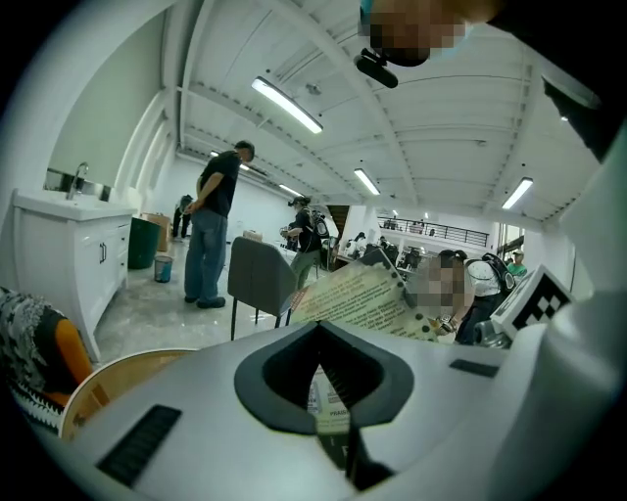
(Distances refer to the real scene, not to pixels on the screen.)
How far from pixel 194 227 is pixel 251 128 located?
2801 mm

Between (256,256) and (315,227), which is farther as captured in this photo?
(315,227)

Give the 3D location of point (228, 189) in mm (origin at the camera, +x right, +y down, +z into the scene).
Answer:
(-789, -535, 1157)

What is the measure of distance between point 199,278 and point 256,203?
4.284 meters

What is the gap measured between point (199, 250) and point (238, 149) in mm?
1063

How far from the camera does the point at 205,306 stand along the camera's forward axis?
3.884 feet

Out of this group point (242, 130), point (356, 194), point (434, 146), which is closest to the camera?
point (434, 146)

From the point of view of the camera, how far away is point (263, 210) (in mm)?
5119

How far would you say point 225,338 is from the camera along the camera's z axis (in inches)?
37.05

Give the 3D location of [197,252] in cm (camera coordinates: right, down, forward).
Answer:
(-112.2, 3.9, 116.7)

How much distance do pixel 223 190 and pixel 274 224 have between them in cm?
449.6

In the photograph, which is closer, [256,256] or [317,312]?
[317,312]

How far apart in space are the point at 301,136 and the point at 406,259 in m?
4.410

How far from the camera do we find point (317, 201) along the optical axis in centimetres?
545.7

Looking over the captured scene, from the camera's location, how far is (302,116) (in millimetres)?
1696

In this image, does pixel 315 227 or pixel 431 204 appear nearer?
pixel 315 227

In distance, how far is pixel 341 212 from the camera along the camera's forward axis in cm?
518.3

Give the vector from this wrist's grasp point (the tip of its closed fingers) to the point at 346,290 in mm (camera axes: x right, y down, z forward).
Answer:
(34, 5, 91)

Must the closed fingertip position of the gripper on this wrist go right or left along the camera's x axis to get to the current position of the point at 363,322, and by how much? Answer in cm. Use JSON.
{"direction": "right", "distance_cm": 4.9}

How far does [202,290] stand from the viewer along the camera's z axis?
1184 millimetres

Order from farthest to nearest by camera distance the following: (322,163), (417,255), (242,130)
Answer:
(417,255) > (322,163) > (242,130)

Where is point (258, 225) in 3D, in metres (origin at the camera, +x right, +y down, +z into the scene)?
(-2.147, -0.857, 5.166)

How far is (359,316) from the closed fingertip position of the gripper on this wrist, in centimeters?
8.1

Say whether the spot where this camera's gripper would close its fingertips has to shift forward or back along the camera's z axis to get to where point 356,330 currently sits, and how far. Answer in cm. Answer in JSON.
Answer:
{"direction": "back", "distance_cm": 2.2}

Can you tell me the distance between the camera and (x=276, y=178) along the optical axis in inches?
188.31

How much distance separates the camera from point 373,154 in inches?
102.44

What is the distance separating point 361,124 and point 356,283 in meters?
2.778
